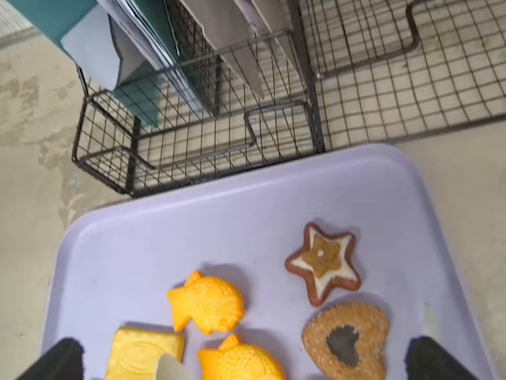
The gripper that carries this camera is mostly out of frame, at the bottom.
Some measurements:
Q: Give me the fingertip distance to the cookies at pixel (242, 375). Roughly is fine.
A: 15 cm
